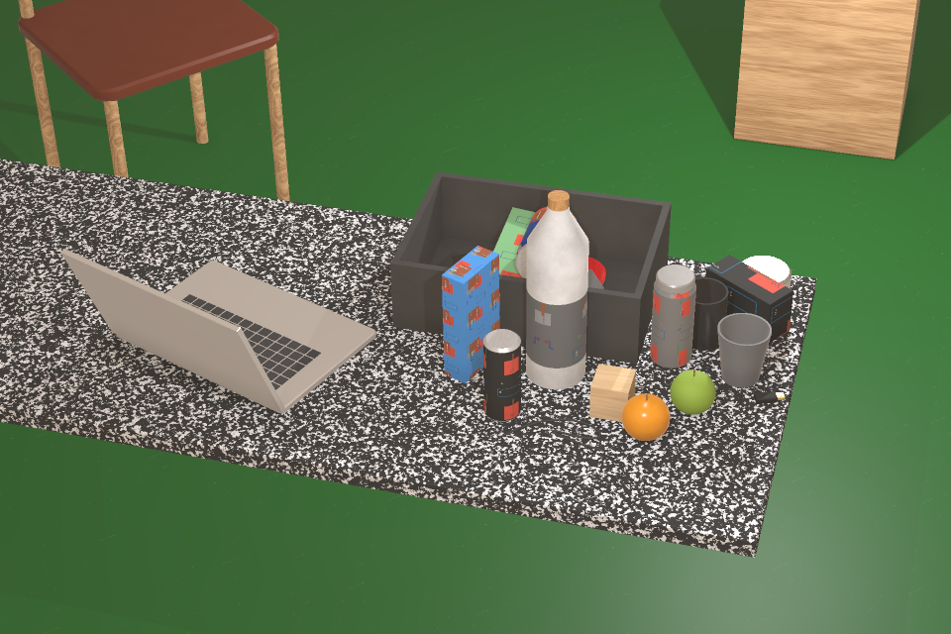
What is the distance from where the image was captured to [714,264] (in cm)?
289.4

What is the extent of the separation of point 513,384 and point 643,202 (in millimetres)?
439

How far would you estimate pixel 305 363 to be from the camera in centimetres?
281.7

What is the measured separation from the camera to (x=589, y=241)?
302.4 cm

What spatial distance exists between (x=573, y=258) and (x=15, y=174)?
1129mm

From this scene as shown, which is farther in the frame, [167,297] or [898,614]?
[898,614]

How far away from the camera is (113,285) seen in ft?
8.902

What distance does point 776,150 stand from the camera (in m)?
4.490

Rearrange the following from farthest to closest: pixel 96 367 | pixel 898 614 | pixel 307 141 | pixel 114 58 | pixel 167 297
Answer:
1. pixel 307 141
2. pixel 114 58
3. pixel 898 614
4. pixel 96 367
5. pixel 167 297

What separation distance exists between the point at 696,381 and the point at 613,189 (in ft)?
5.608

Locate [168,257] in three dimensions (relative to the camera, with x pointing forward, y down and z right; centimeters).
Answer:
(306.3, -9.7, -49.6)

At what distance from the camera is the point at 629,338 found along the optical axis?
2802 mm

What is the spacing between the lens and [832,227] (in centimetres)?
423.0

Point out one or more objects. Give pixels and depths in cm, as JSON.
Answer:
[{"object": "box", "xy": [754, 293], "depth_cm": 283.4}, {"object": "can", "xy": [502, 374], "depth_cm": 266.7}]

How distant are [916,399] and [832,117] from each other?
924 mm

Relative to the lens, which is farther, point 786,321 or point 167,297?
point 786,321

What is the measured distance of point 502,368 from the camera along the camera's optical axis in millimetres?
2659

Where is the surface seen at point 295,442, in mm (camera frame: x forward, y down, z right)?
(2694, 178, -256)
